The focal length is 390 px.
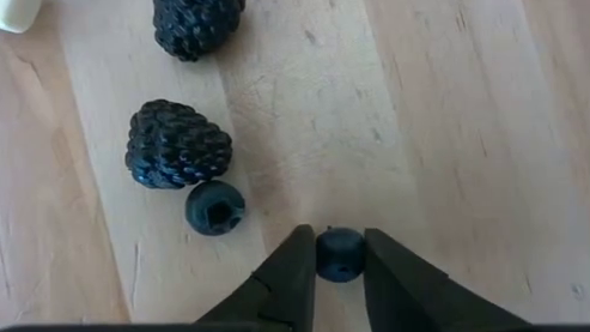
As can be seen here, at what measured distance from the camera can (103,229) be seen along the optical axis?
11.2cm

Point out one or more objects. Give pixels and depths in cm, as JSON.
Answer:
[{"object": "small dark round berry", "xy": [338, 254], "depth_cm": 9.9}]

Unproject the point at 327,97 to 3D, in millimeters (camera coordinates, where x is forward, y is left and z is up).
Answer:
(112, -9, 19)

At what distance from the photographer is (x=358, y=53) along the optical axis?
112 millimetres

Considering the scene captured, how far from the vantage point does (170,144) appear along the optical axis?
0.096 m

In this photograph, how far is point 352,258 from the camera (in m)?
0.099

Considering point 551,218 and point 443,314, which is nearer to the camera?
point 443,314

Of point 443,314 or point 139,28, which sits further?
point 139,28

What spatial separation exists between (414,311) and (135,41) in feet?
0.339

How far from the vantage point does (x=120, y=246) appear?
0.112 m

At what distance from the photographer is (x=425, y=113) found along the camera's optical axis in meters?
0.110

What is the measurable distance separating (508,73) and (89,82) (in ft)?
0.398

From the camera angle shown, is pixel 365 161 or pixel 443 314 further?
pixel 365 161

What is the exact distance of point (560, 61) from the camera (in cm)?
10.9

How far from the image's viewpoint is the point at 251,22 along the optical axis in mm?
113

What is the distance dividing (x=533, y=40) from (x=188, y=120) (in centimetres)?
9.9

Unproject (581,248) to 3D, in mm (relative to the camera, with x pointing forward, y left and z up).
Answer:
(107, -81, -23)
